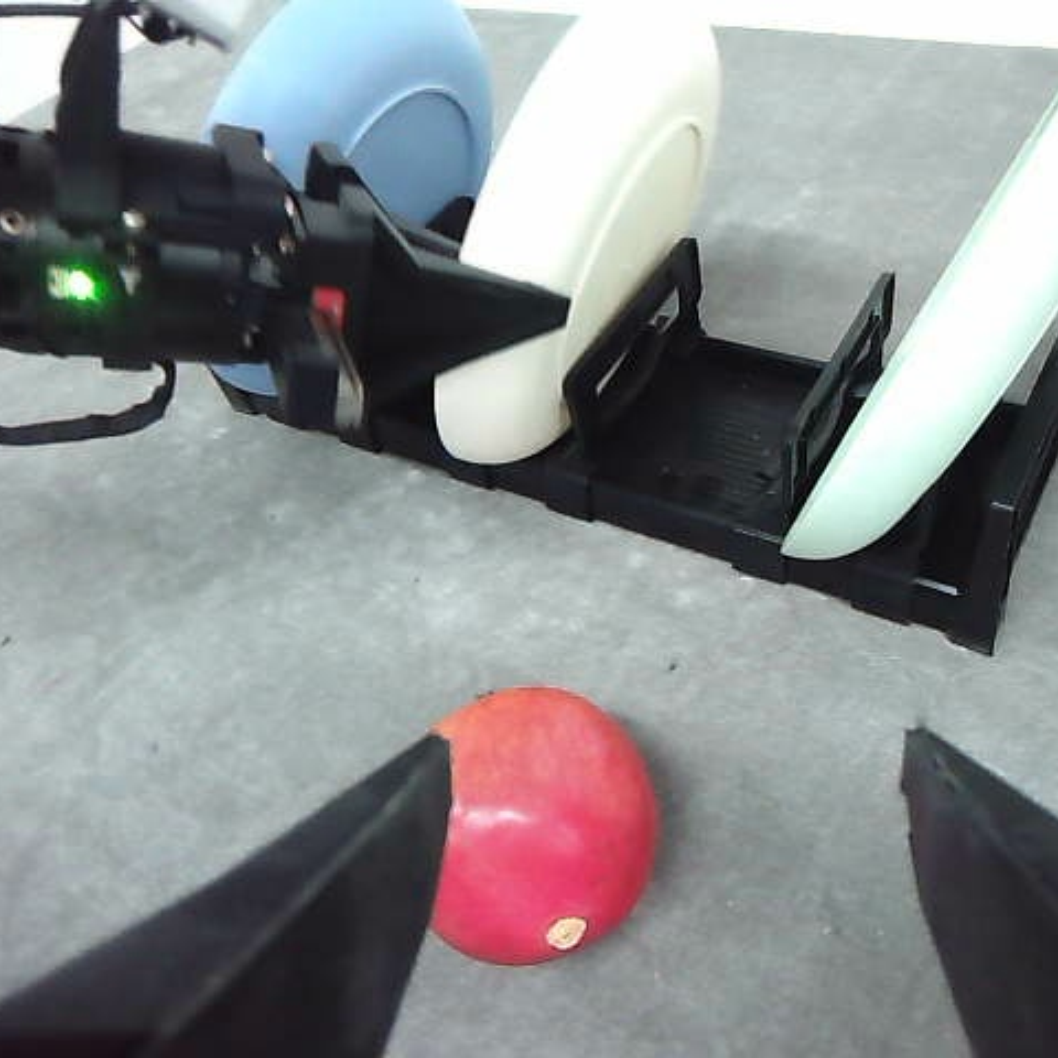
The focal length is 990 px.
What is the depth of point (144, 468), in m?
0.503
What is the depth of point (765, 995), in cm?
30.1
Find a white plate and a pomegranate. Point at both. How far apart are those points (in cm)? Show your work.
White plate: pixel (589, 197), depth: about 32.1 cm
Pomegranate: pixel (554, 816), depth: about 27.6 cm
Gap in the image plane: about 18.6 cm
Depth gap = 32.1 - 27.6 = 4.5 cm
Total distance = sqrt(gap in the image plane^2 + depth gap^2) = sqrt(18.6^2 + 4.5^2) = 19.1 cm
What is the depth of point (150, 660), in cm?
42.0
